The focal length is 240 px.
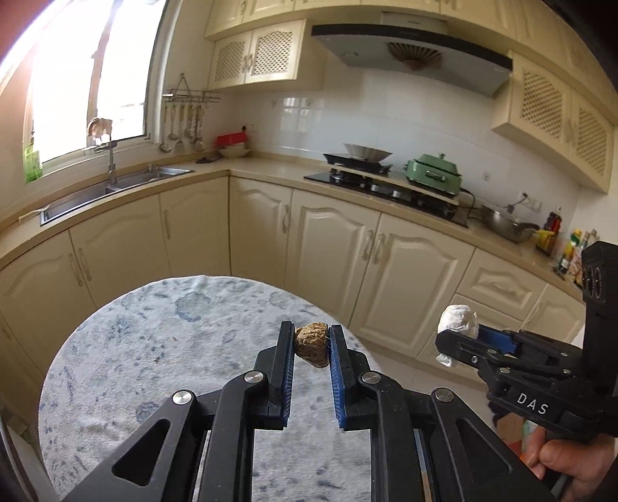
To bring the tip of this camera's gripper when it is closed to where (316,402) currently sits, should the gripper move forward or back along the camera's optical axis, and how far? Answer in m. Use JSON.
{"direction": "forward", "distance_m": 0.155}

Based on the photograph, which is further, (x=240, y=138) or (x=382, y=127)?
(x=240, y=138)

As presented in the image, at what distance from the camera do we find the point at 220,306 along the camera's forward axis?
1.361ft

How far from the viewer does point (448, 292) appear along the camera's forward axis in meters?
0.948

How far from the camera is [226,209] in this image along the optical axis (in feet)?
3.977

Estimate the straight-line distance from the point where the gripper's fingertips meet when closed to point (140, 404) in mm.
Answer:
278

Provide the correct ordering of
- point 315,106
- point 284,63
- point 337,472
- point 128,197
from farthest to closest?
point 315,106, point 284,63, point 128,197, point 337,472

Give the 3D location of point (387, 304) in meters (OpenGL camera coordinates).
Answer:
(0.348, -0.143, -1.114)

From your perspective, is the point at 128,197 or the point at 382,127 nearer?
the point at 128,197

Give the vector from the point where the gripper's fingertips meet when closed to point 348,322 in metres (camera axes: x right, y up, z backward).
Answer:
(0.189, -0.221, -1.132)

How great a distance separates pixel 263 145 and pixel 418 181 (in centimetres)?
116.6

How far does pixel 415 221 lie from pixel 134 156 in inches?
58.80

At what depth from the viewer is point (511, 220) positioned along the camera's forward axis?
786 millimetres

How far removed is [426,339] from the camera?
110.1 centimetres

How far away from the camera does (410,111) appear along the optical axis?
1075mm

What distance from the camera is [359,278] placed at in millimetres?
1117

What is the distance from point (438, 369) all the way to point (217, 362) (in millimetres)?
1233

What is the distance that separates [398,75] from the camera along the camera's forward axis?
3.270 feet

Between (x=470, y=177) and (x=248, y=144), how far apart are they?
151.2 cm

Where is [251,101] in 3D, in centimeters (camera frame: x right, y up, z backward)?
(-44.3, 124.6, -143.1)

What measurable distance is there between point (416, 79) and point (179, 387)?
5.261ft

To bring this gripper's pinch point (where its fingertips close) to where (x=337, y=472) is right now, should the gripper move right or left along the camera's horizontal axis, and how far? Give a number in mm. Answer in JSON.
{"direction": "right", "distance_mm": 28}

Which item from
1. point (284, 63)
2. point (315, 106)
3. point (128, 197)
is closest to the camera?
point (128, 197)

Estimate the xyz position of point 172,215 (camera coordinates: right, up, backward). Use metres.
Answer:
(-0.597, 0.248, -0.905)

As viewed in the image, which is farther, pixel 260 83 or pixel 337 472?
pixel 260 83

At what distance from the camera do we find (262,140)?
1556mm

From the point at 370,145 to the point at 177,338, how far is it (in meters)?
1.387
